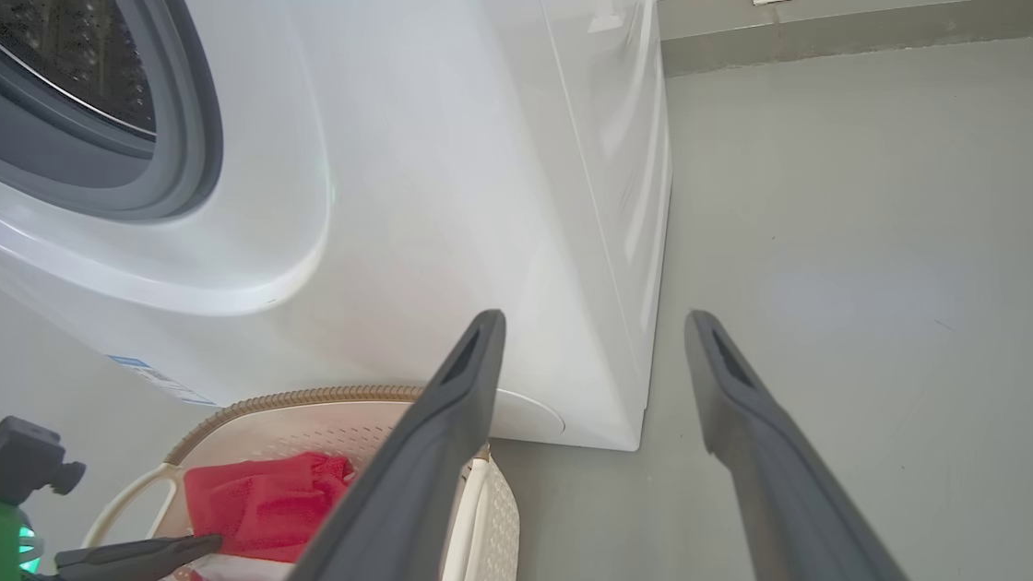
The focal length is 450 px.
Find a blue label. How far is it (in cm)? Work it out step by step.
Pixel: (141, 368)
Endpoints: (118, 356), (204, 405)
Apparent span = sqrt((204 - 118)**2 + (405 - 356)**2) = 99 px
Real span ~ 10.1 cm
Distance from the camera = focal length * real span / apparent span = 450 * 10.1 / 99 = 45.9 cm
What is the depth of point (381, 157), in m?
0.18
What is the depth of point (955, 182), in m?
0.51
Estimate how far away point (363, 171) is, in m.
0.19
